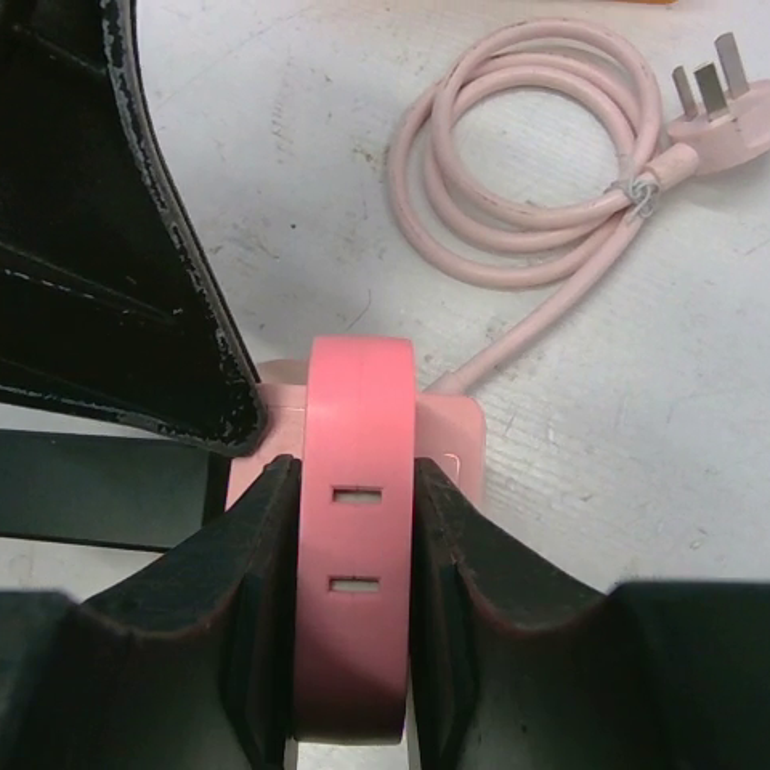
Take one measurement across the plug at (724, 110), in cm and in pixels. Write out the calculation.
Real size: about 3.7 cm
Endpoints: (695, 70), (759, 157)
Apparent size = sqrt((759 - 695)^2 + (157 - 70)^2) = 108 px
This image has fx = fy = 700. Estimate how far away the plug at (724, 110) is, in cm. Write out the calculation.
Depth = focal length * real size / apparent size = 700 * 3.7 / 108 = 24.0 cm
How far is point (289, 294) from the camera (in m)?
0.268
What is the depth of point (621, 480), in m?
0.235
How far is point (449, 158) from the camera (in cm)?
26.6
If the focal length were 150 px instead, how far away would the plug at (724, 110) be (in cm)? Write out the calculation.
Depth = focal length * real size / apparent size = 150 * 3.7 / 108 = 5.1 cm
